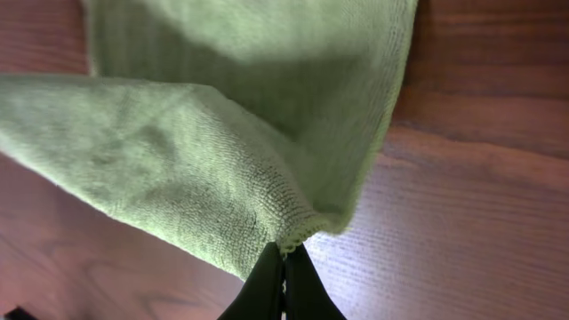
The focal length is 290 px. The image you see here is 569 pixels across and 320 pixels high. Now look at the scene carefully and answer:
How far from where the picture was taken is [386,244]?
0.640 feet

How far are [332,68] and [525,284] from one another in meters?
0.169

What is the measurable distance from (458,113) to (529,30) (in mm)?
47

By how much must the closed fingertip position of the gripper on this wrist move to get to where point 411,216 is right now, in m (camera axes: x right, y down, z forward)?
(0.083, 0.002, 0.089)

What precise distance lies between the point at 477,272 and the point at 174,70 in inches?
10.02

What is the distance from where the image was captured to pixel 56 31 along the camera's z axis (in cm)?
28.9

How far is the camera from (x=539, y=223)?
155 millimetres

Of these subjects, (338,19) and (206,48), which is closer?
(338,19)

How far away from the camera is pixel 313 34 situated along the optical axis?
17.7 centimetres

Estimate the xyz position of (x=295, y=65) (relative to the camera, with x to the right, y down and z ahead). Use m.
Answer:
(0.009, -0.060, 0.186)

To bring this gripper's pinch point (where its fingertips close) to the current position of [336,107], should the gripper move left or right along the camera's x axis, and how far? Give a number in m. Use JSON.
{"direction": "right", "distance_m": 0.034}

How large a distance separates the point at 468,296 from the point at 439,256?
30 millimetres

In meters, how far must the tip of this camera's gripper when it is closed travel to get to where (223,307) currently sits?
0.224

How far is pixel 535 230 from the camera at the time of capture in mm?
157

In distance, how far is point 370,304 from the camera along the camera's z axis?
0.211 m

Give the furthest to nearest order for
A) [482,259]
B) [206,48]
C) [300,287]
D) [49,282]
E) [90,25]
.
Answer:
[49,282] → [90,25] → [206,48] → [482,259] → [300,287]

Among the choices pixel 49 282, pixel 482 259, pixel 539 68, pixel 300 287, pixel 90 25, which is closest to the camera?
pixel 300 287

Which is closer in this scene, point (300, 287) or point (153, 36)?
point (300, 287)

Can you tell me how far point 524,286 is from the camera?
0.166m

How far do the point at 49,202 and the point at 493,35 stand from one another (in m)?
0.494

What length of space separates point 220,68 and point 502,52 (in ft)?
0.562

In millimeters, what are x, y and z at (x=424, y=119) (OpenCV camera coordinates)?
(83, -23, 167)

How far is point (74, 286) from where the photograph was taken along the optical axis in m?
0.409

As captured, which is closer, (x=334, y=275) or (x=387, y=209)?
(x=387, y=209)

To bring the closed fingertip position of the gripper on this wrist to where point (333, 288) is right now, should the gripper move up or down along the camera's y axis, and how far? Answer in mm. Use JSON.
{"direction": "down", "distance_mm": 65}

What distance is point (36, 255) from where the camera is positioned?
43.8 cm

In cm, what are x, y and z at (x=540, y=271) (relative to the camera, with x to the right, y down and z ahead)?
(14.5, 6.3, 16.1)
